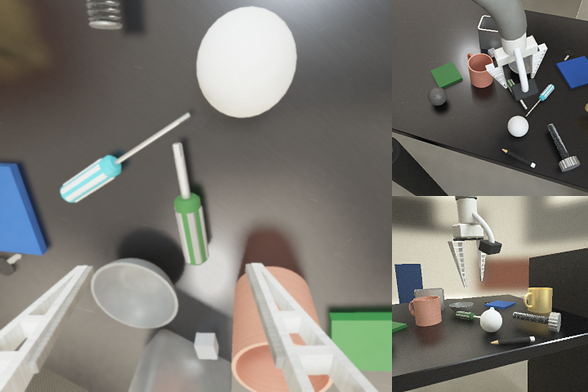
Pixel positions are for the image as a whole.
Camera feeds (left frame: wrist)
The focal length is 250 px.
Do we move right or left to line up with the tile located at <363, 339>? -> Hmm, right.
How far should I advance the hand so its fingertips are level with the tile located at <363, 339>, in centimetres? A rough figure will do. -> Approximately 10 centimetres.
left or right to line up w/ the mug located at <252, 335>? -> right
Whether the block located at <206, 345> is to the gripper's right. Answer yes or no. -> Yes
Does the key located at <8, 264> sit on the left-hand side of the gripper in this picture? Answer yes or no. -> Yes
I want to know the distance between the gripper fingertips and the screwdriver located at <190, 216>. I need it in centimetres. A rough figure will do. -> approx 10 centimetres
